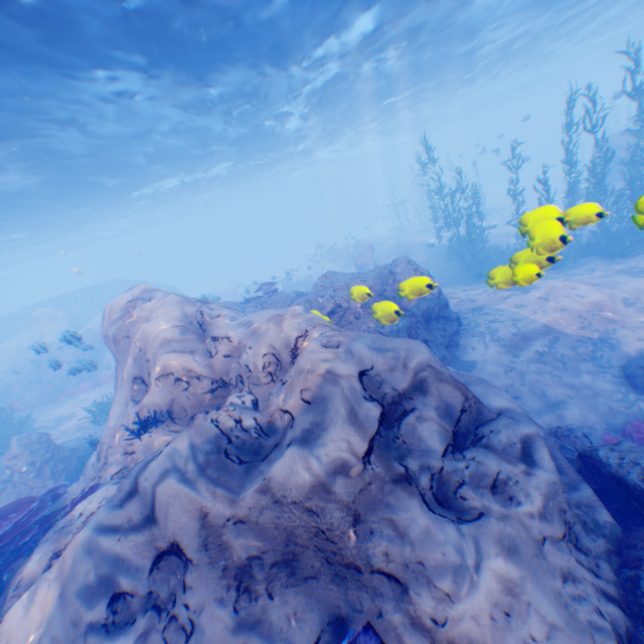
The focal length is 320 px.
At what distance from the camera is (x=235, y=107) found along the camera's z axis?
17750 millimetres

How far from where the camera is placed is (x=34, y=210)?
23.9 meters

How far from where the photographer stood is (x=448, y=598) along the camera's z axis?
3.46 metres

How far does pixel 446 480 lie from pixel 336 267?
30977 millimetres

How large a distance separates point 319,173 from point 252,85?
46.3 metres

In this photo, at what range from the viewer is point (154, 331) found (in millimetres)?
7645

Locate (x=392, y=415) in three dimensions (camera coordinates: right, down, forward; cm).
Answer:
(102, 134, 464)

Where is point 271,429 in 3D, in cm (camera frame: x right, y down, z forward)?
(-79, 166, 498)

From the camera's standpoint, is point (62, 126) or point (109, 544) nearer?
point (109, 544)

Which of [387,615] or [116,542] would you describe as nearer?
[387,615]

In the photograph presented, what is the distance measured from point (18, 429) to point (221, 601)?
17.7 metres

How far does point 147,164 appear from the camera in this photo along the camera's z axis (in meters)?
22.2

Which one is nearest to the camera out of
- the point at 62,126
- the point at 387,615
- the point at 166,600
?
the point at 387,615

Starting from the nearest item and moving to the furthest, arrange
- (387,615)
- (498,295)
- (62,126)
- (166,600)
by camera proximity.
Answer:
1. (387,615)
2. (166,600)
3. (498,295)
4. (62,126)

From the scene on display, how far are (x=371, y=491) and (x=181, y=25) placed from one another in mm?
14018

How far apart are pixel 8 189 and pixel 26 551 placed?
20.6 meters

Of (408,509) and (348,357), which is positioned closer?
(408,509)

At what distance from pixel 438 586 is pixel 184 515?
3081 mm

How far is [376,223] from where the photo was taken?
72.9m

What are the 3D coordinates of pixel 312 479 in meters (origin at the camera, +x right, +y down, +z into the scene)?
(-0.12, 1.92, 3.92)

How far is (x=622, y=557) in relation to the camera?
430 cm

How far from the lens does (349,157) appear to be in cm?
5188

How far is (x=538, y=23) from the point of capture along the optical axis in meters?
20.8
